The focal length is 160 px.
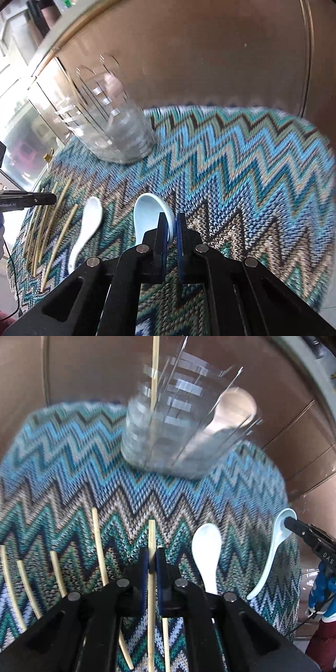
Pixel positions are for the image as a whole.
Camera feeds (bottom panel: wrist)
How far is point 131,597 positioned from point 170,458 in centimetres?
16.2

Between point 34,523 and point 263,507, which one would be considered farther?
point 263,507

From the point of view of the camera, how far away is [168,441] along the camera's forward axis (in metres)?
0.163

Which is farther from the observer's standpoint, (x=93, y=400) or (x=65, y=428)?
(x=93, y=400)

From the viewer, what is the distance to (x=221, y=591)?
18.0cm

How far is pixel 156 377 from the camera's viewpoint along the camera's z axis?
118mm

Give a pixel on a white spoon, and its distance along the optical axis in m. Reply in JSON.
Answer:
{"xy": [206, 550], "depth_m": 0.184}

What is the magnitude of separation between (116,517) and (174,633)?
15.4 centimetres

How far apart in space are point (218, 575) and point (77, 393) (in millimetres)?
392

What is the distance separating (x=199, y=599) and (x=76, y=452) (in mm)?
218

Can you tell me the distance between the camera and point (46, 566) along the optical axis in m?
0.119

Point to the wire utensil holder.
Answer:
(180, 439)

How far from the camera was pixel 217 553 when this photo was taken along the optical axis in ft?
0.621

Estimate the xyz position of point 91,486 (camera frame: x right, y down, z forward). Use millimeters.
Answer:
(-91, -22, 174)

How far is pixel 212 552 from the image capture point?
0.187m

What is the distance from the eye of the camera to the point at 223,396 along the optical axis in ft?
0.465

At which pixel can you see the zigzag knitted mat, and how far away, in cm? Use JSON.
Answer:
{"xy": [102, 481], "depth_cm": 18.2}

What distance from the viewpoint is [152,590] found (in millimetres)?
116

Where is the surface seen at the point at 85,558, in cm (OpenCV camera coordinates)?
(-8.4, 5.6, 14.1)

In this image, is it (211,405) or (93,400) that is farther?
(93,400)

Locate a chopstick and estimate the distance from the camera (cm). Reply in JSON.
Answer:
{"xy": [154, 375], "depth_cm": 11.5}
